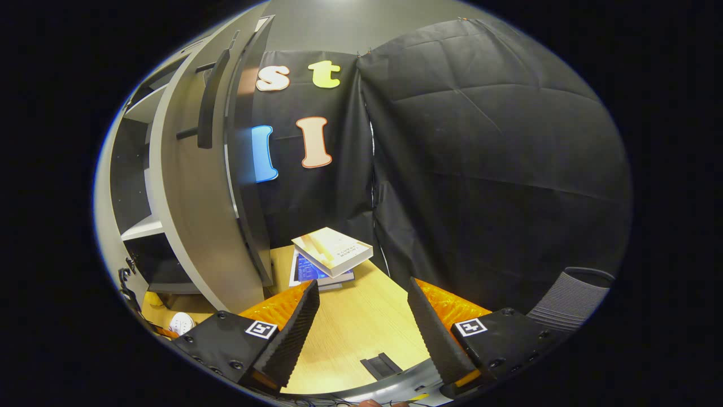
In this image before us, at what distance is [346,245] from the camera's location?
58.0 cm

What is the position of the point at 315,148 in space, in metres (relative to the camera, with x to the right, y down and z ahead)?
(-0.236, -0.329, 0.829)

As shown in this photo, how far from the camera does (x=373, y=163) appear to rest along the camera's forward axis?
0.974 meters

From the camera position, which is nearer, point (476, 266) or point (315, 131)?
point (476, 266)

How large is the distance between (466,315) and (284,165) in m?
0.840

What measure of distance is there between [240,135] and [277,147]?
0.422m

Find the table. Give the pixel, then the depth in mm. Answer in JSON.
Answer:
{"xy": [344, 340], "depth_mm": 312}

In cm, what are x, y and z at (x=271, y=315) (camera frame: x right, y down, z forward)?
(-5.6, 7.5, 8.0)

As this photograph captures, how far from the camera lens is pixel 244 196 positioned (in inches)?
12.84

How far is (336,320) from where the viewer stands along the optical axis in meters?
0.379

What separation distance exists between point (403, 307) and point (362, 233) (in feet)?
2.067

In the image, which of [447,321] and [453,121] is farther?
[453,121]

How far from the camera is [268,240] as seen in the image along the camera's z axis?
0.533 metres

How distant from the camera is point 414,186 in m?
0.759

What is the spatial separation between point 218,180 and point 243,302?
223mm

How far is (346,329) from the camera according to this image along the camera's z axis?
13.69 inches

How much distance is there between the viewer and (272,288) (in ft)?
1.543

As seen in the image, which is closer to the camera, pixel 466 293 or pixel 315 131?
pixel 466 293
